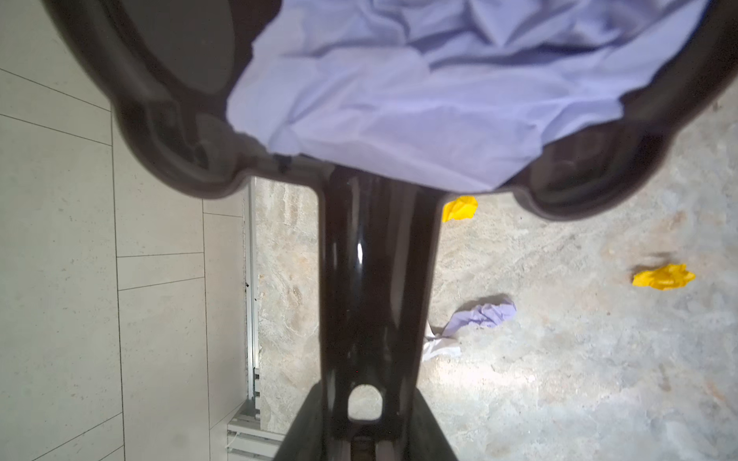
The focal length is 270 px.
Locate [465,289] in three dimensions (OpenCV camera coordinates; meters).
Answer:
(0.133, 0.077, 0.365)

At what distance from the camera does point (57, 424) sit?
0.788 feet

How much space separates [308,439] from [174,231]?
1.351 ft

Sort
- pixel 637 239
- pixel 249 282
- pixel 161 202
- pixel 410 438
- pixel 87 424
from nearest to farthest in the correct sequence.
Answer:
pixel 410 438 < pixel 87 424 < pixel 637 239 < pixel 161 202 < pixel 249 282

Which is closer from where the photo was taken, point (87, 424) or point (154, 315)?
point (87, 424)

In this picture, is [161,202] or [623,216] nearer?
[623,216]

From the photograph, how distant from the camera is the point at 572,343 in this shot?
1.097ft

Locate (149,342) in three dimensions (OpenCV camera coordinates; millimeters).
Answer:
(-289, 138, 330)

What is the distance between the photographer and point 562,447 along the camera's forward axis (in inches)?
13.07

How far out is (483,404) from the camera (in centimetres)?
35.4

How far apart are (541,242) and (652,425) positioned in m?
0.233

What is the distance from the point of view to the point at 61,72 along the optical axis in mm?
268

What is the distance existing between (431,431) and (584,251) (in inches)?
14.59

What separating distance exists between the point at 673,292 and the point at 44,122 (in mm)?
691

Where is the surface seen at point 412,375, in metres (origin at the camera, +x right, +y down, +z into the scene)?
(0.011, 0.035, 0.066)

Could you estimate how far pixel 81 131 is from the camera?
0.280m

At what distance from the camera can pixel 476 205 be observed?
1.135 feet

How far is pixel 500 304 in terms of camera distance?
0.347 metres

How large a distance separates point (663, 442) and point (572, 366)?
0.118 m

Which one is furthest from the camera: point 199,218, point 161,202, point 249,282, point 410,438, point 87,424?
point 249,282

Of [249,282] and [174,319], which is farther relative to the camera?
[249,282]

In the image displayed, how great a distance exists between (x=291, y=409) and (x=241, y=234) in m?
0.303

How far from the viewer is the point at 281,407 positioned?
423 mm
